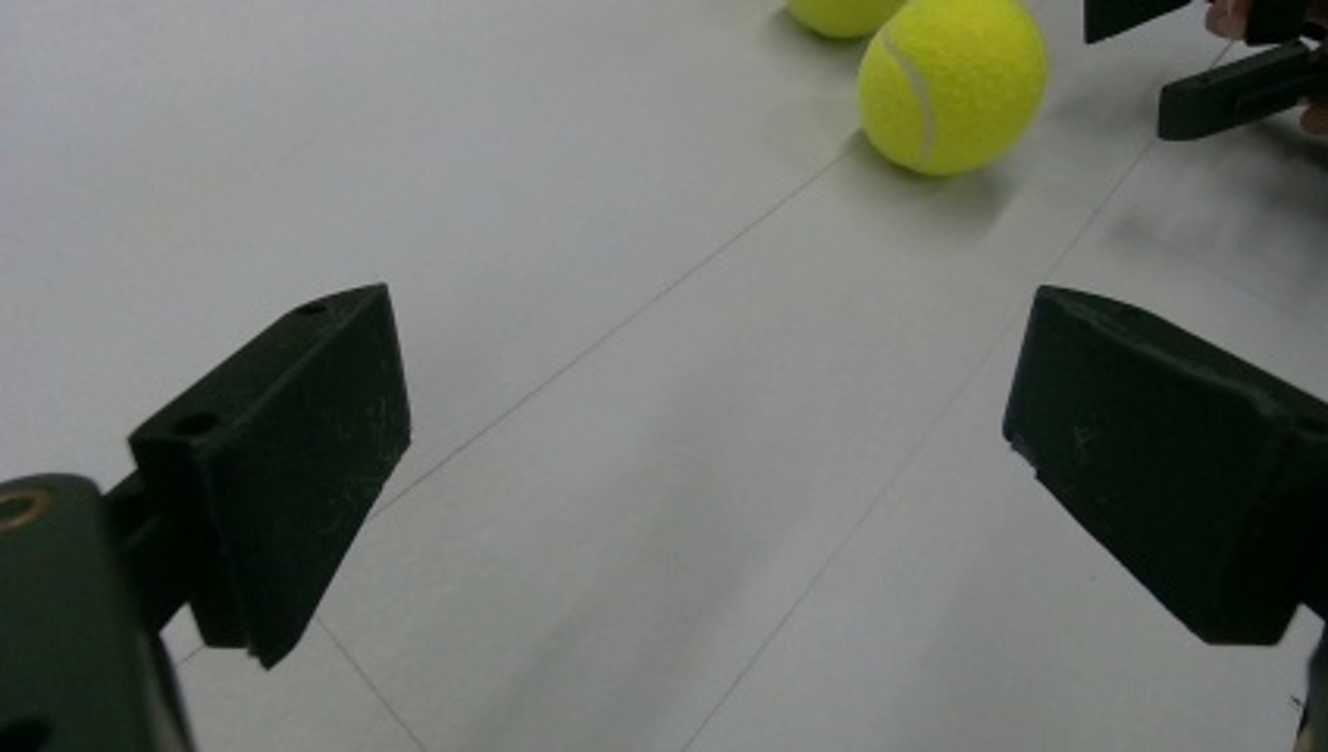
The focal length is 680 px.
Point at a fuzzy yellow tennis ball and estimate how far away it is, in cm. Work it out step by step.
Position in the image: (953, 76)
Opposite edges: (859, 87), (1041, 87)
Size in the image = 1041 - 859 = 182 px
Actual size: about 6.2 cm
Depth = focal length * actual size / size in the image = 680 * 6.2 / 182 = 23.2 cm
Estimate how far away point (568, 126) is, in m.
0.270
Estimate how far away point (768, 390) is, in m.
0.207
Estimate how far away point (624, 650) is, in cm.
15.8
